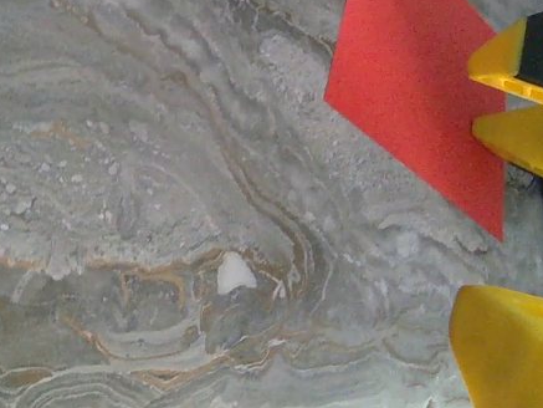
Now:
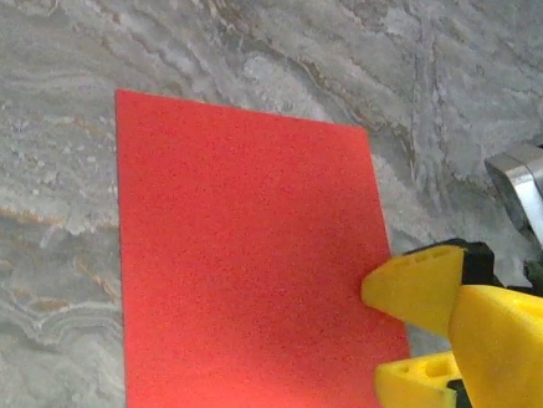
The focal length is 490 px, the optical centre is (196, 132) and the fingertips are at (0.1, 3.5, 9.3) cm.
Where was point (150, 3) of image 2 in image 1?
out of view
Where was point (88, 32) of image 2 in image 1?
[70, 8]
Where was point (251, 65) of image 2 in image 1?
[268, 47]
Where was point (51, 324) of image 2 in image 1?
[28, 401]
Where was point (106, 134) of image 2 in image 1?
[95, 144]
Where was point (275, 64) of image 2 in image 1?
[294, 44]
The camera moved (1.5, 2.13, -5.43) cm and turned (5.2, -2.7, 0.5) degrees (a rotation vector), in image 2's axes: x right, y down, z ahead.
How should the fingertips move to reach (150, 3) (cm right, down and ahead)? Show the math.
Match in image 1: out of view, so can't triangulate
Depth by eye ≈ 29.1 cm
Right of the camera = (x - centre x) × depth / focal length = (150 - 196) × 29.1 / 490 = -2.7 cm
Down from the camera = (y - centre y) × depth / focal length = (3 - 132) × 29.1 / 490 = -7.7 cm
Offset = (right, down, depth) - fingertips = (-2.7, -7.7, 29.1) - (0.1, 3.5, 9.3) = (-2.8, -11.2, 19.8) cm
Is that point where the fingertips would close? no
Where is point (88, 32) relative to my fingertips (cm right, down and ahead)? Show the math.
Match in image 1: (70, 8)
Lens distortion: small
Without the rotation = (70, 8) rotated by (-5.2, 2.7, -0.5) degrees = (96, 56)
Disparity in y = 56 - 32 = 24 px
Pixels from centre = 56 - 132 = -76 px
Depth = (focal length × move down - pixels from centre × move ahead) / disparity = (490 × 2.13 - (-76) × (-5.43)) / 24 = (1043.7 - 412.68) / 24 = 631.02 / 24 = 26.3 cm
Right of the camera = (x - centre x) × depth / focal length = (88 - 196) × 26.3 / 490 = -5.8 cm
Down from the camera = (y - centre y) × depth / focal length = (32 - 132) × 26.3 / 490 = -5.4 cm
Offset = (right, down, depth) - fingertips = (-5.8, -5.4, 26.3) - (0.1, 3.5, 9.3) = (-5.9, -8.9, 17.0) cm
Is that point where the fingertips would close? no
